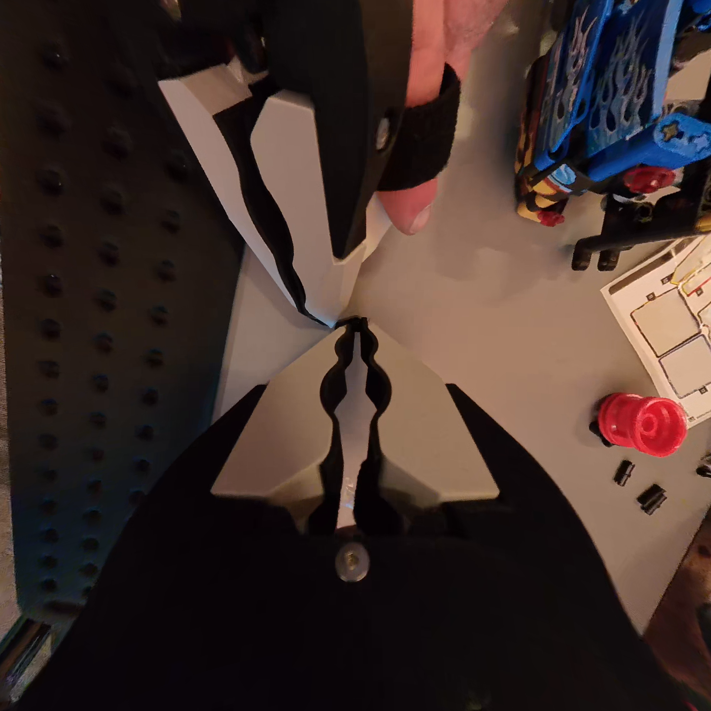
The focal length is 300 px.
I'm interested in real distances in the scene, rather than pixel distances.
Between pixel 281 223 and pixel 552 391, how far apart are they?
0.171 m

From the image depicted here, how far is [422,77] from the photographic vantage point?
6.8cm

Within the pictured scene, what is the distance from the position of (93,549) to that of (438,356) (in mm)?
236

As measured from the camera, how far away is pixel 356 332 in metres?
0.153

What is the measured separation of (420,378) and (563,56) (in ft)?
0.360

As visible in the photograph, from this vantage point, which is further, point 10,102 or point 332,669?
point 10,102

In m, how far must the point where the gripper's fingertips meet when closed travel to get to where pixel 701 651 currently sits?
0.308

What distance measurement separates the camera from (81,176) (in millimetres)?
122

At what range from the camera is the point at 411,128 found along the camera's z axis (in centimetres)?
7.5

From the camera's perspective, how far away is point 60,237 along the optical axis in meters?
0.129

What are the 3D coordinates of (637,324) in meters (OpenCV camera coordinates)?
(0.153, -0.017, 0.162)

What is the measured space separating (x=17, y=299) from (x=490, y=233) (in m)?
0.225

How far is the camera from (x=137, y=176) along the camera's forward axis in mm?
123

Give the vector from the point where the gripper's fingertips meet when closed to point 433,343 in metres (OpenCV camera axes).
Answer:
(0.043, 0.008, 0.013)

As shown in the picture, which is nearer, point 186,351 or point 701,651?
point 186,351

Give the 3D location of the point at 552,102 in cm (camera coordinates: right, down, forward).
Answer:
(6.4, -8.3, 9.7)

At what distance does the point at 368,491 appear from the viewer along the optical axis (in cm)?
19.1

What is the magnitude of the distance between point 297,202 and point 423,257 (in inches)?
3.33

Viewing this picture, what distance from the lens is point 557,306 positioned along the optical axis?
6.27 inches

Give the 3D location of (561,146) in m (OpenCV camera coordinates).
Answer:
(0.070, -0.071, 0.101)

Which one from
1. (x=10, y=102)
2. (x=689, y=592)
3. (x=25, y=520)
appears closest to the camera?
(x=10, y=102)

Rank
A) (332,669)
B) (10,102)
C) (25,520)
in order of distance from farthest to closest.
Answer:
(25,520)
(10,102)
(332,669)

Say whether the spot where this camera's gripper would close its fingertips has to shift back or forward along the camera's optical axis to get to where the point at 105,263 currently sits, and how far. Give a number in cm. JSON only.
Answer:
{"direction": "back", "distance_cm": 2.0}

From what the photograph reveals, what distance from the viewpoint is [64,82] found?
11.3 cm

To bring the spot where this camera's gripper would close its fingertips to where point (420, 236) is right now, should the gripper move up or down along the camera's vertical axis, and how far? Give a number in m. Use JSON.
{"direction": "up", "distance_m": 0.045}

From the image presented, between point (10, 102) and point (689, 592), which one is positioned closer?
point (10, 102)

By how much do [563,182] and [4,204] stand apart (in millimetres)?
221
